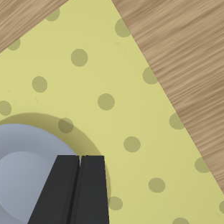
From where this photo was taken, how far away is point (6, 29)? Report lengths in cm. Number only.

21.8

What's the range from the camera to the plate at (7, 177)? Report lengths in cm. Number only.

25.7

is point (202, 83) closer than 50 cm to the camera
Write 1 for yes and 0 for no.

1

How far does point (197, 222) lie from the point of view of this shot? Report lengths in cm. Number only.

24.4

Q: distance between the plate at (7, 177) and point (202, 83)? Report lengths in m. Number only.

0.258

